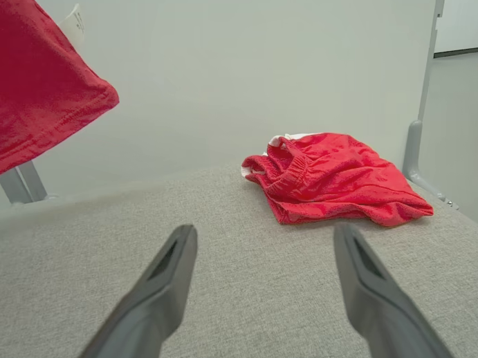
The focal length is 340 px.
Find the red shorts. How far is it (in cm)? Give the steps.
Location: (336, 177)
Edges: (242, 176), (408, 181)
Apparent size = √((408 - 242)² + (181 - 176)²) = 166 px
Real size ≈ 17.9 cm
Depth = focal length · real size / apparent size = 340 · 17.9 / 166 = 36.7 cm
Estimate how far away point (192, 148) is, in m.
0.793
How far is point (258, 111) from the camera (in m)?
0.797
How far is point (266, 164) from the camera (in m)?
0.384
